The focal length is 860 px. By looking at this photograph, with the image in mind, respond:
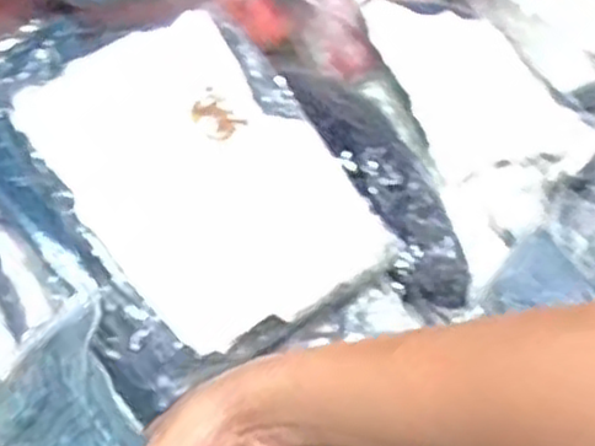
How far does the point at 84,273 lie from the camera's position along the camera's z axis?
25.40 inches

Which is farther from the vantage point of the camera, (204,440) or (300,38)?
(300,38)

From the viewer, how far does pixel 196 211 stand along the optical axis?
658 mm

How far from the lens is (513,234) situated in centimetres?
86.5

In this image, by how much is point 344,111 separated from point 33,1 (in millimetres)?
296

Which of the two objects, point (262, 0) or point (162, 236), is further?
point (262, 0)

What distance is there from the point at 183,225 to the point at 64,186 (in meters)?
0.095

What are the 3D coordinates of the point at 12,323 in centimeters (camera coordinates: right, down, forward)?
(-23.3, 8.3, 70.5)

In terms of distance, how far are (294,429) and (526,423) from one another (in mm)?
125

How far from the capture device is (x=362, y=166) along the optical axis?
74.9 cm

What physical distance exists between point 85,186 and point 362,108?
0.286m

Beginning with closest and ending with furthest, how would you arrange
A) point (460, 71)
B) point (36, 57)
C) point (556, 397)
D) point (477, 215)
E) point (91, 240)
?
point (556, 397), point (91, 240), point (36, 57), point (477, 215), point (460, 71)

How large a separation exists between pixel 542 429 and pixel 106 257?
15.11 inches

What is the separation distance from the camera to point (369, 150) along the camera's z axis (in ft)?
2.489

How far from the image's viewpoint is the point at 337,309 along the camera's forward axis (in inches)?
28.12

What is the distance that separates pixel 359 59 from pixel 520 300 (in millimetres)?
286

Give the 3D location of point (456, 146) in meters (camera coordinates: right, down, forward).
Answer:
(0.158, -0.076, 0.850)

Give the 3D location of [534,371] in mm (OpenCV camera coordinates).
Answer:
(93, 58, 339)

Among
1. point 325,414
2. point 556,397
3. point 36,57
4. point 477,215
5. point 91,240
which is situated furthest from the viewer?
point 477,215

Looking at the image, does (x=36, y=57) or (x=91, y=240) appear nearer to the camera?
(x=91, y=240)

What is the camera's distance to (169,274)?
0.643 meters

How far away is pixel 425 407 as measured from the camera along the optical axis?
0.376 meters

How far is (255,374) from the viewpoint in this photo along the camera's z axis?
0.427m
